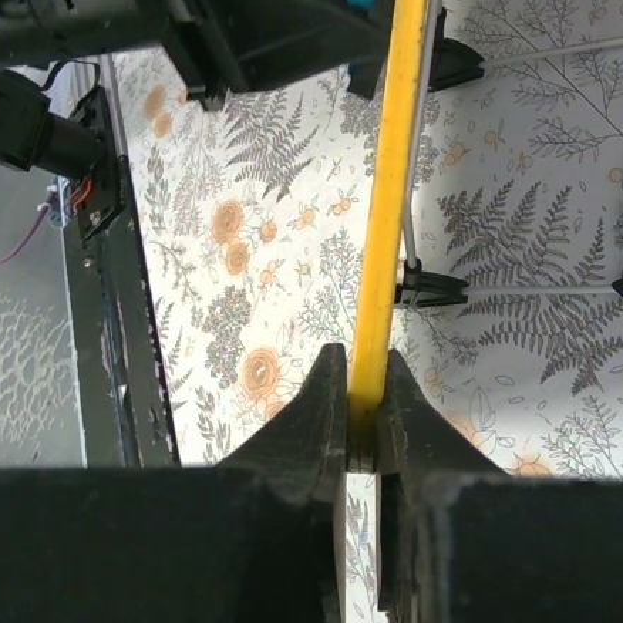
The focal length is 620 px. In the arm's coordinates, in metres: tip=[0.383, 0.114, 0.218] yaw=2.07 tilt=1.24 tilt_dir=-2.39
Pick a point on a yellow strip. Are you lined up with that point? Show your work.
Yellow strip: at (398, 124)
Where the gripper would land if lowered vertically: (616, 414)
Error right in the image: about 0.030 m (measured in the arm's xy plane; from this camera angle, the point appears left of the landing spot)
Error up in the image: about 0.039 m
Image right, in the arm's axes = (cos(yaw), sin(yaw)) = (cos(2.07), sin(2.07)) = (-0.479, 0.878)
Image up, in the arm's axes = (-sin(yaw), cos(yaw)) = (-0.878, -0.479)
Move = error right * image right + error up * image up = 0.030 * (-0.479, 0.878) + 0.039 * (-0.878, -0.479) = (-0.049, 0.008) m
New position = tip + move = (0.383, 0.114) + (-0.049, 0.008) = (0.334, 0.122) m
Length of the move = sqrt((-0.049)^2 + 0.008^2) = 0.050 m
Lined up (within 0.02 m)? 0.050 >= 0.02, so no
